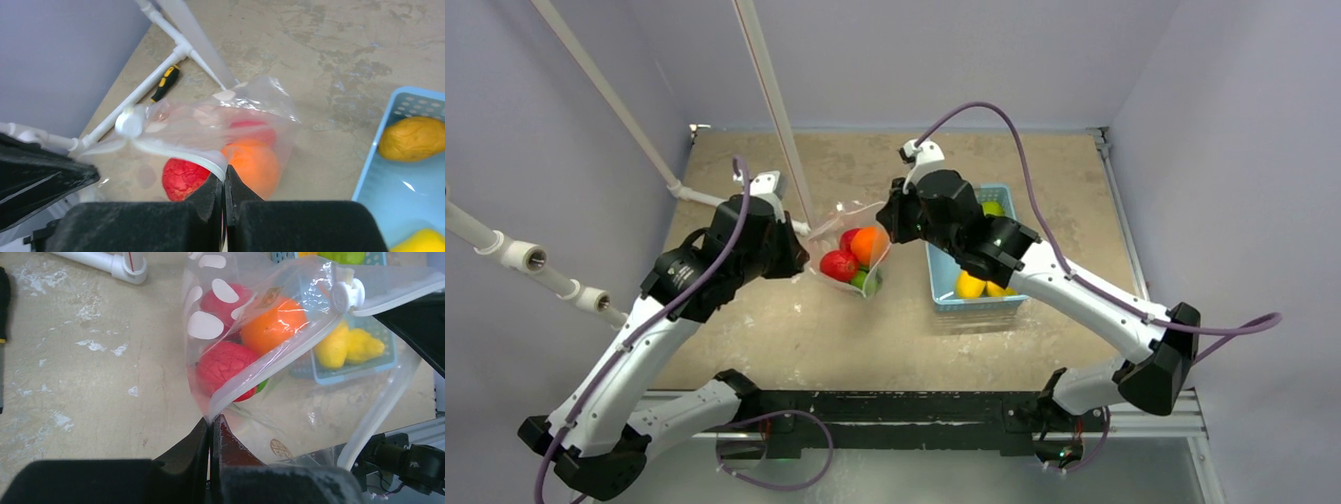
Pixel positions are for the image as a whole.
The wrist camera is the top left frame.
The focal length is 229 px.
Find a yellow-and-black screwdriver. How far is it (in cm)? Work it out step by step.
Location: (165, 83)
Opposite edges: (153, 102), (177, 66)
Span in the image = √((177 − 153)² + (102 − 66)²) = 43 px
Actual span ≈ 10.5 cm
Depth = focal length × actual span / span in the image = 229 × 10.5 / 43 = 55.9 cm
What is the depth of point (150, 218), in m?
0.033
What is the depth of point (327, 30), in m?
0.465
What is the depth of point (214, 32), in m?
0.564
